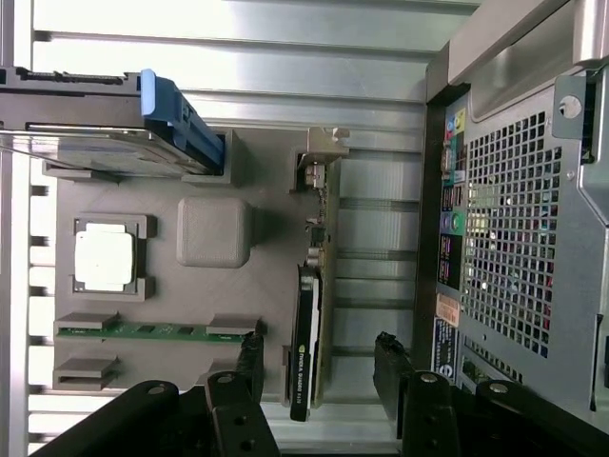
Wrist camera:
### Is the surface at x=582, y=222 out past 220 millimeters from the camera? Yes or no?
no

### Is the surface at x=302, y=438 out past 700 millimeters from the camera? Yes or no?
no

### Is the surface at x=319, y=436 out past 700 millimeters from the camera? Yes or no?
no

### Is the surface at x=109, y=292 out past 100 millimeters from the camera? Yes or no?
yes

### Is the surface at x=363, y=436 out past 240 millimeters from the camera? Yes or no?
yes

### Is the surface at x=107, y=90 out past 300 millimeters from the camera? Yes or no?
no

